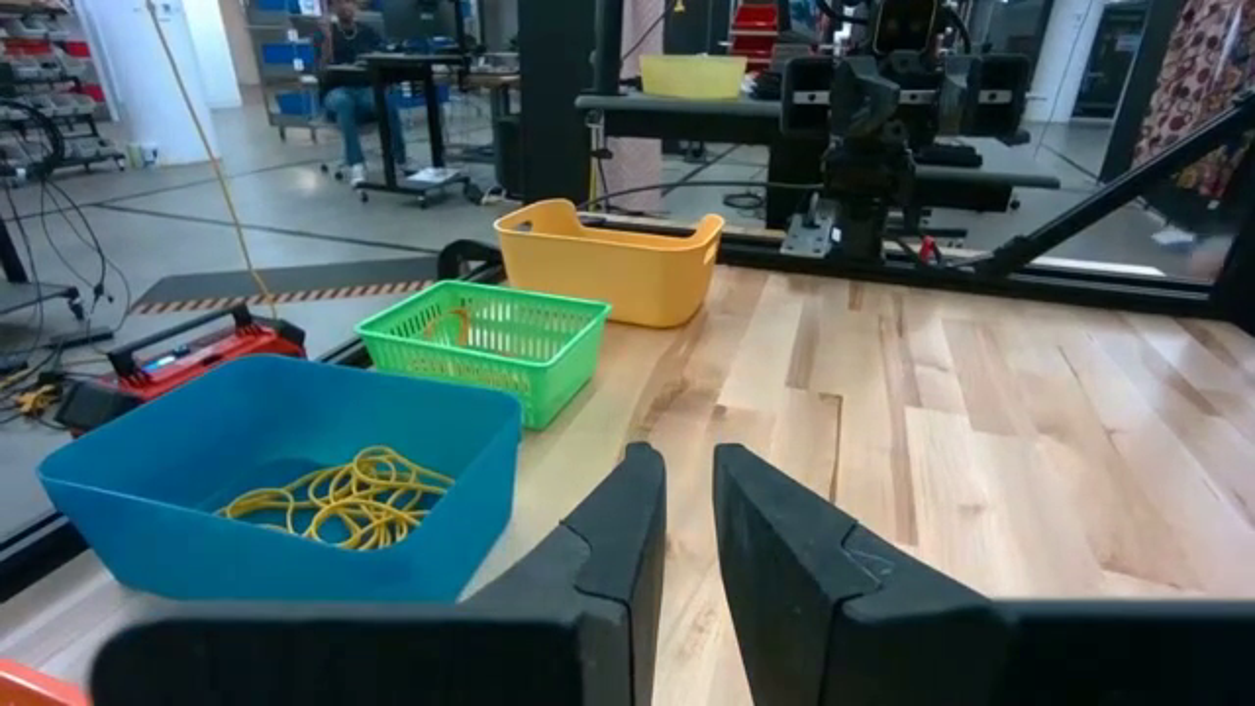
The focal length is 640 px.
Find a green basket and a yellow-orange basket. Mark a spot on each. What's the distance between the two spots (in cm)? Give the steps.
Green basket: pixel (506, 340), depth ≈ 51.0 cm
Yellow-orange basket: pixel (638, 271), depth ≈ 54.5 cm
Gap in the image plane ≈ 12.1 cm
Depth gap = 54.5 - 51.0 = 3.5 cm
Straight-line distance = sqrt(gap in the image plane^2 + depth gap^2) = sqrt(12.1^2 + 3.5^2) = 12.6 cm
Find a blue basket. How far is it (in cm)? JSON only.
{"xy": [277, 414], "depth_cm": 37.6}
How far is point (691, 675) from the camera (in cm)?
26.1
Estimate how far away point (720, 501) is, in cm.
9.8
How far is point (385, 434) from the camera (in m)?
0.36
